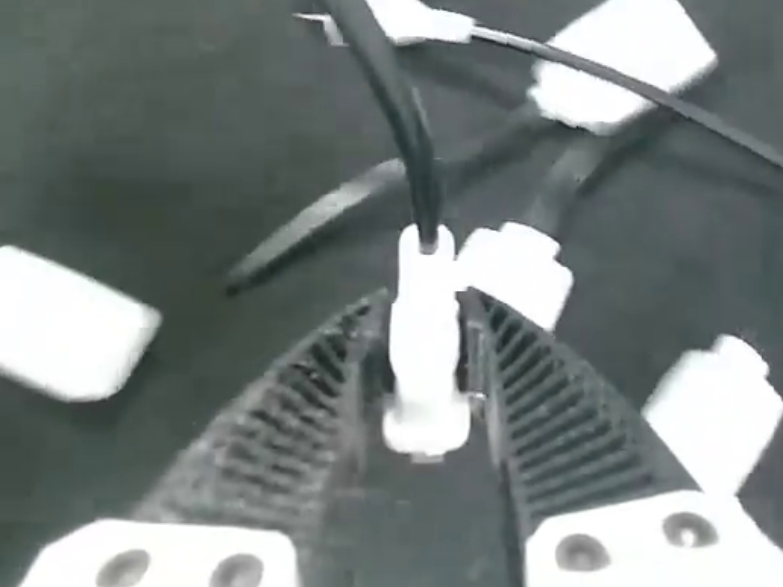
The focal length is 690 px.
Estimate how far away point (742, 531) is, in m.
0.076
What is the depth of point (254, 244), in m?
0.233
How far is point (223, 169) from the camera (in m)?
0.237
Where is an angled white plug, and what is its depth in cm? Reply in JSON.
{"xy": [73, 337], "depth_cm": 21.5}
